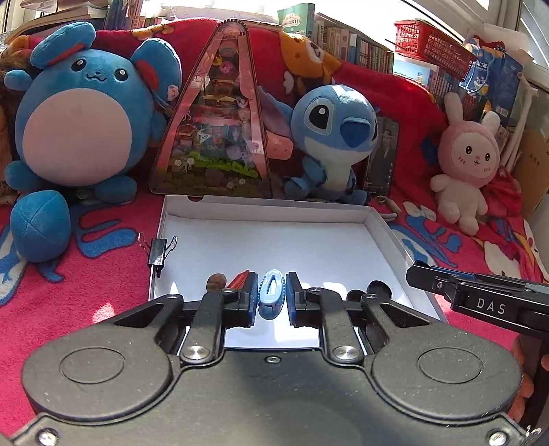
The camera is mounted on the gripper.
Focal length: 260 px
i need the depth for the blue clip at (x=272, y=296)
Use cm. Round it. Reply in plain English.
The distance between the lens and the blue clip at (x=272, y=296) is 13 cm.

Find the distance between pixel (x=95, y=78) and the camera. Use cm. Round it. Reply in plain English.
From where the picture was taken, pixel (x=95, y=78) is about 21 cm away.

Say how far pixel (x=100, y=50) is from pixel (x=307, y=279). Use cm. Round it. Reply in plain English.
Straight-line distance, pixel (x=100, y=50) to pixel (x=307, y=279): 40 cm.

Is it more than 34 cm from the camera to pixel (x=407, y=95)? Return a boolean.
true

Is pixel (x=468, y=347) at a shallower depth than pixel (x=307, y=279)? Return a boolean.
true

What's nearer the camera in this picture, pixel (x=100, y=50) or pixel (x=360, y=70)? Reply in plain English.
Comparing pixel (x=100, y=50) and pixel (x=360, y=70), the smaller distance from the camera belongs to pixel (x=100, y=50).

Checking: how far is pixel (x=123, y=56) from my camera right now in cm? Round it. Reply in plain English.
Pixel (x=123, y=56) has a depth from the camera of 25 cm.

